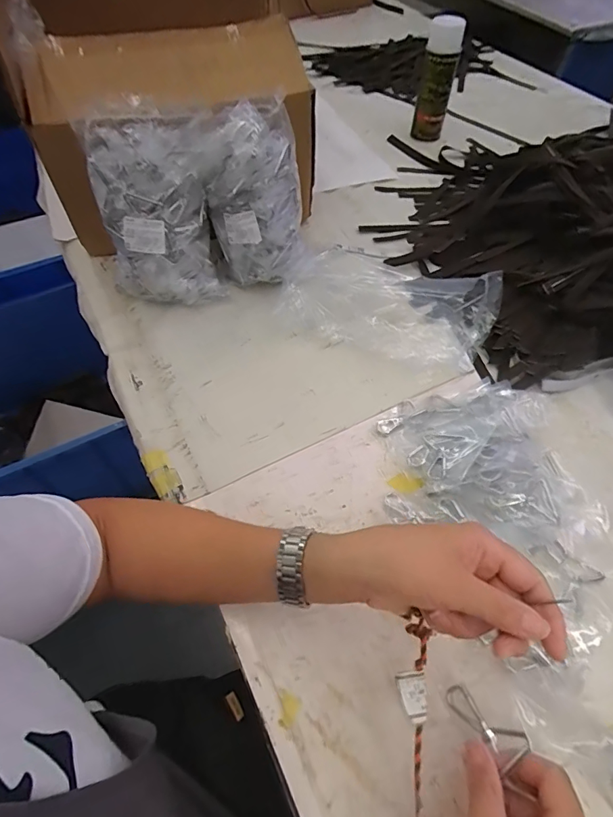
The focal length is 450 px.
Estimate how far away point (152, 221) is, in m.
0.531
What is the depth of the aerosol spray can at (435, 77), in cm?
90.7
